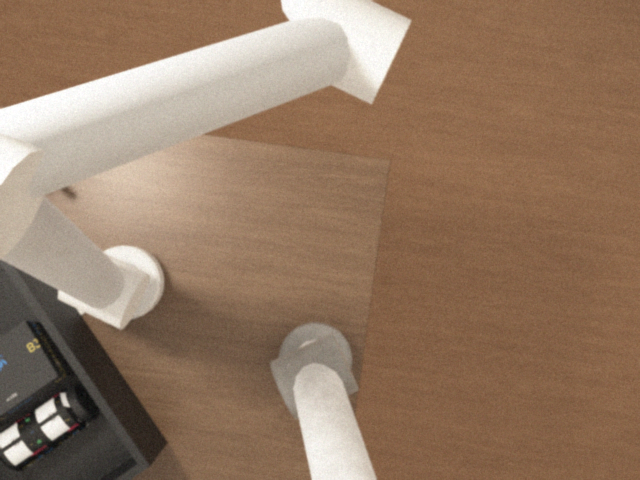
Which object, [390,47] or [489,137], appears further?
[489,137]

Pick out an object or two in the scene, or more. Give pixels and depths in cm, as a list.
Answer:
- jar (47, 427): 107.1 cm

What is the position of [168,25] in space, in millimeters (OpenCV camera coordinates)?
(-401, -567, 2085)

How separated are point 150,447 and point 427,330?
45.19 inches

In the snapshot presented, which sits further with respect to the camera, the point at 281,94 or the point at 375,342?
the point at 375,342

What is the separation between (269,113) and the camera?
2086 millimetres

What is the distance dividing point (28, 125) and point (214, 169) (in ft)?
2.12

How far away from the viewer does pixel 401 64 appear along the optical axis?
2.08 m

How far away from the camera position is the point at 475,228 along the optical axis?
2.09m

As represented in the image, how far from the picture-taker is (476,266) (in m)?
2.09

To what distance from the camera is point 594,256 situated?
2086 millimetres

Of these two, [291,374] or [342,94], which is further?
[342,94]

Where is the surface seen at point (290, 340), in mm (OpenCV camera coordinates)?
(-41, 141, 1104)

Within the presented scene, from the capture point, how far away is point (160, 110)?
1.784 ft

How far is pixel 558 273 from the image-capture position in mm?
2086

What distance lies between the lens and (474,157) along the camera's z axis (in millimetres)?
2086

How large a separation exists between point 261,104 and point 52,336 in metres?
0.56

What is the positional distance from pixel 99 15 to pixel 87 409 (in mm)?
1325
